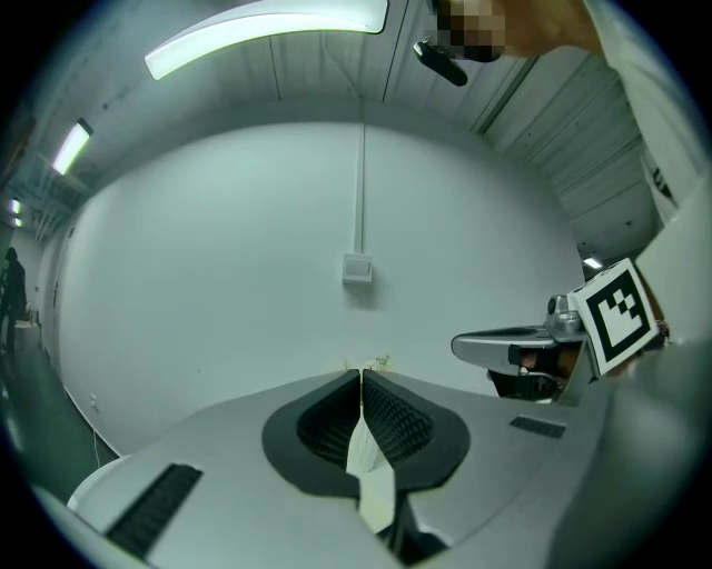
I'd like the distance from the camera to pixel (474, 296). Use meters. 0.547m
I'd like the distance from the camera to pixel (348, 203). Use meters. 0.556m
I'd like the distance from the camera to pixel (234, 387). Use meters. 0.400m
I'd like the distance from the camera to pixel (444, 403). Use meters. 0.061m
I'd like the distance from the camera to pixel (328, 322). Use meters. 0.474m
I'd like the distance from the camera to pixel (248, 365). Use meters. 0.421m
